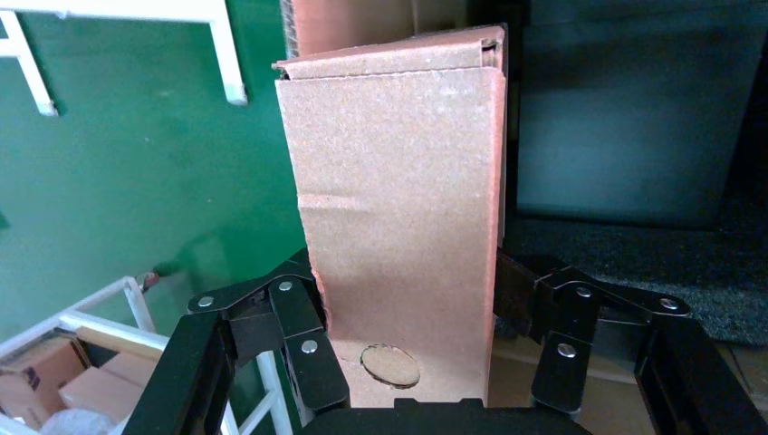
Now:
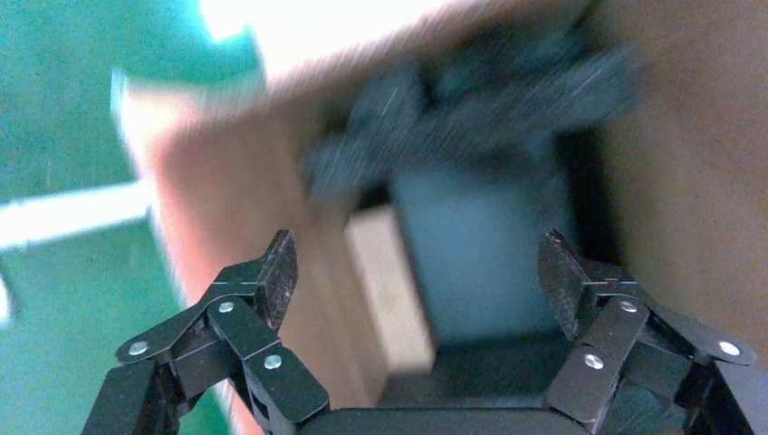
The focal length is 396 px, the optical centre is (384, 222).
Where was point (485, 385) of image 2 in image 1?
[583, 251]
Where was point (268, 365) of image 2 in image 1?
on the gripper
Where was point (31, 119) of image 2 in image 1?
out of view
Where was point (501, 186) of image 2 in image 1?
[706, 0]
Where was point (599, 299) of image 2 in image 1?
on the gripper
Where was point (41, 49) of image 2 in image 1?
out of view
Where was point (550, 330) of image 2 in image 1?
[676, 211]
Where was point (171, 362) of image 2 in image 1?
on the gripper
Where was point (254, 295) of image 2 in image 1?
on the gripper
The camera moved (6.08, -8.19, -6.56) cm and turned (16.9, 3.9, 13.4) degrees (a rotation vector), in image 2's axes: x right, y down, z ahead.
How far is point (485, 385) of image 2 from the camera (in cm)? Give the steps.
Same point in image 1: (583, 251)
Lens distortion: small
With the camera's turn undone = (583, 251) rotated by (-16.9, -3.9, -13.4) degrees = (574, 324)
Disparity in x = 574 − 485 = 89 px
Pixels from centre = 574 − 384 = 190 px
Depth = (focal length × move right − pixels from centre × move ahead) ÷ disparity = (396 × 6.08 − 190 × (-6.56)) ÷ 89 = (2407.68 − (-1246.4)) ÷ 89 = 3654.08 ÷ 89 = 41.1 cm
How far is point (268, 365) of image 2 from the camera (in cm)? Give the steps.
Same point in image 1: it moves with the camera, so can't triangulate
Depth by eye ≈ 8.7 cm
